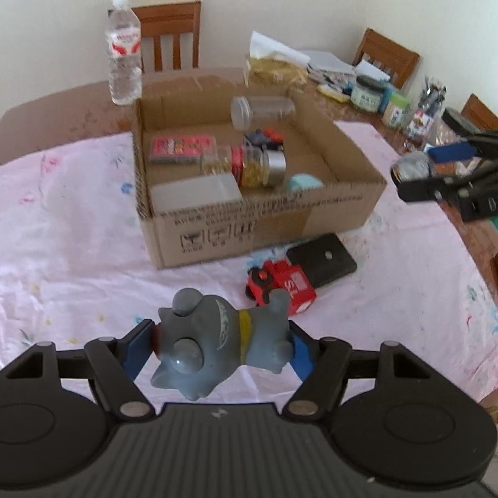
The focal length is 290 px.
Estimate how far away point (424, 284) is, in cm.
28.1
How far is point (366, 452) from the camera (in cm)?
4.1
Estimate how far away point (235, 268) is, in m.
0.280
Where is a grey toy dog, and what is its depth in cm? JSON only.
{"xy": [203, 338], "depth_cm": 11.9}
